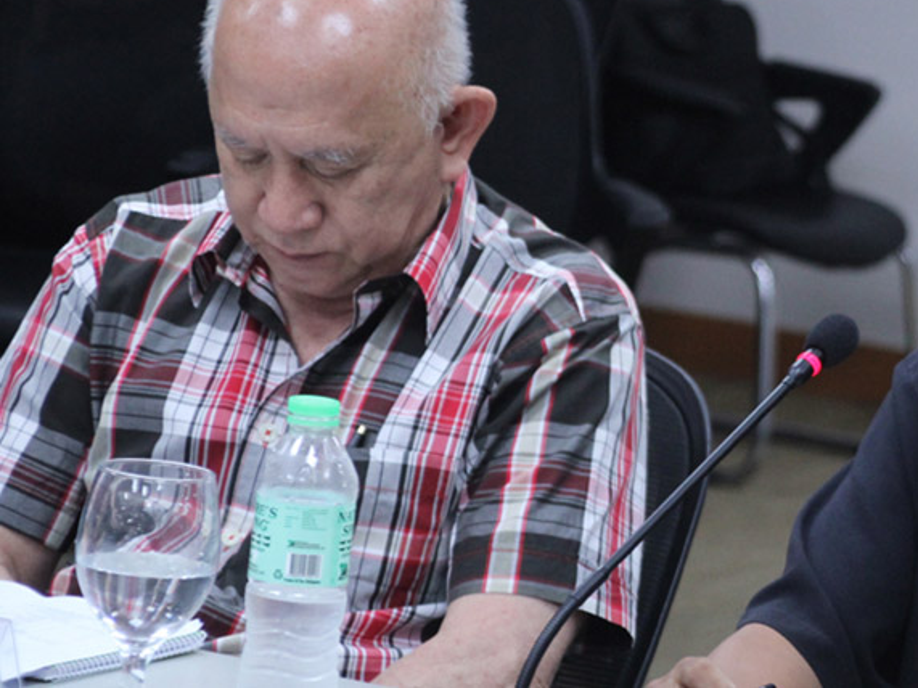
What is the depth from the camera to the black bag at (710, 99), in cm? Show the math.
Edge pixels: (700, 2), (701, 195)
Actual size parallel to the image plane ≈ 27.3 cm
Size in pixels = sqrt((701 - 700)^2 + (195 - 2)^2) = 193 px
Focal length ≈ 3970 px
Depth = focal length * actual size / size in pixels = 3970 * 27.3 / 193 = 561.6 cm
